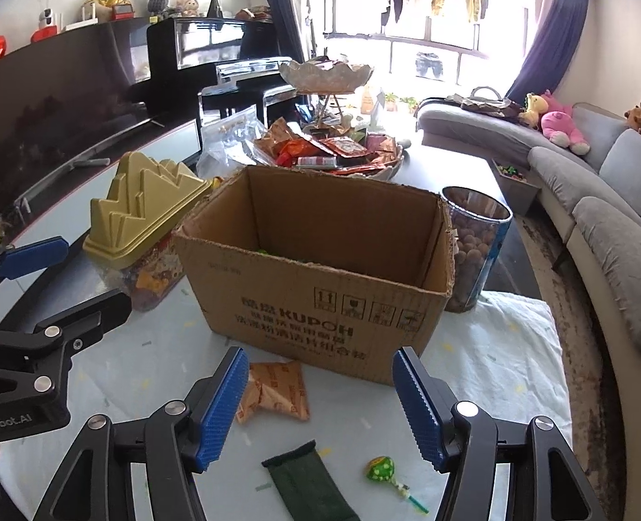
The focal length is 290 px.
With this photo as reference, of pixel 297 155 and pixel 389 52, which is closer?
pixel 297 155

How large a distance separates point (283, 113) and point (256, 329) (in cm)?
226.8

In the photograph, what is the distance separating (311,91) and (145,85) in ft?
5.35

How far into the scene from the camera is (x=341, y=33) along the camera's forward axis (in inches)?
121.64

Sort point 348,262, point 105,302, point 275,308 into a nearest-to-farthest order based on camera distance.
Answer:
point 105,302, point 275,308, point 348,262

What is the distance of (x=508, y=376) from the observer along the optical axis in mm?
268

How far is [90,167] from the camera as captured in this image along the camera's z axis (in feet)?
3.29

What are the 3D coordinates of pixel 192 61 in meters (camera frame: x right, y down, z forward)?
(-0.806, -1.273, 1.365)

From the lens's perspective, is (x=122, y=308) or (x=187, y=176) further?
(x=187, y=176)

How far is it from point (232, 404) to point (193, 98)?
177.6 cm

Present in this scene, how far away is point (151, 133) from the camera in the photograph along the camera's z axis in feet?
4.23

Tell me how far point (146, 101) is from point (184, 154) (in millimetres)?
561

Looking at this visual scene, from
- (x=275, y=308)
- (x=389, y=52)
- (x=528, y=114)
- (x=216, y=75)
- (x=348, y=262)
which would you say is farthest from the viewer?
(x=389, y=52)

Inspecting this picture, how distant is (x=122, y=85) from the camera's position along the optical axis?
121.3 centimetres

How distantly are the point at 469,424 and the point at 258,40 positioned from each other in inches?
111.65

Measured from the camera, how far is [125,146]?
1154 millimetres

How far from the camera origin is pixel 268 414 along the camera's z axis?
249 mm

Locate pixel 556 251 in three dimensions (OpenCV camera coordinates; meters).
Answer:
(1.206, -0.061, 1.101)

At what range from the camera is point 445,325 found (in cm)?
32.9

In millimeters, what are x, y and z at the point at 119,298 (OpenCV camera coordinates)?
(-94, 17, 110)

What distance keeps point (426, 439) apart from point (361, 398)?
0.21 metres

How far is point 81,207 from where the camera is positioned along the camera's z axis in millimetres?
894

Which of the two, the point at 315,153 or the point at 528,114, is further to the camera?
the point at 528,114
